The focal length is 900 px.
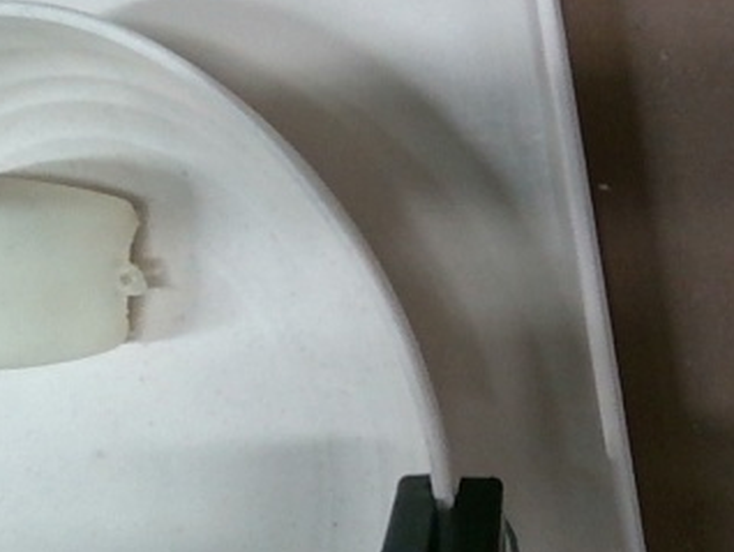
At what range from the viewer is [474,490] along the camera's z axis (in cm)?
15.5

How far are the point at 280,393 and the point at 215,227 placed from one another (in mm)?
38

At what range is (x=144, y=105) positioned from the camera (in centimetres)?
19.3

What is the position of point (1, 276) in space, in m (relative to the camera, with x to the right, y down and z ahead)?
(-0.070, -0.001, 0.186)

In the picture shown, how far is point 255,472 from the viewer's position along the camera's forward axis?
0.21 metres

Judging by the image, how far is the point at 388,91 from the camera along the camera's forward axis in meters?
0.18

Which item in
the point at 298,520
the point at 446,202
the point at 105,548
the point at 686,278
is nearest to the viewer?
the point at 686,278

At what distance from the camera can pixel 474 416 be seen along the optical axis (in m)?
0.18

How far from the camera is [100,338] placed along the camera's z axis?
0.20 m

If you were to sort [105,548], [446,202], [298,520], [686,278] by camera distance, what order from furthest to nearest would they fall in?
[105,548] → [298,520] → [446,202] → [686,278]

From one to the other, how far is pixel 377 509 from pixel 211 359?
0.166 feet

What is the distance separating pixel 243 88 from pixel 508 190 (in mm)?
65

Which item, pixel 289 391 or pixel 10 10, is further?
pixel 289 391

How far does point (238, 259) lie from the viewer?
198mm

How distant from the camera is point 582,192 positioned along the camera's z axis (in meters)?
0.16

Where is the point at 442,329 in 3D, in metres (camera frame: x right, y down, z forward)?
(0.016, 0.011, 0.183)

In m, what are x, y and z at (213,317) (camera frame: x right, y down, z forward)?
(-0.033, 0.009, 0.205)

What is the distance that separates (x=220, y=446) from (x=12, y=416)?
0.06 metres

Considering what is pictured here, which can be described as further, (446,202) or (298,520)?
(298,520)

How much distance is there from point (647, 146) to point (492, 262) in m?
0.04

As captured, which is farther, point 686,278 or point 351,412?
point 351,412

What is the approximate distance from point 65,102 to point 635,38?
0.397 feet

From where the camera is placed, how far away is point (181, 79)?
0.18 metres
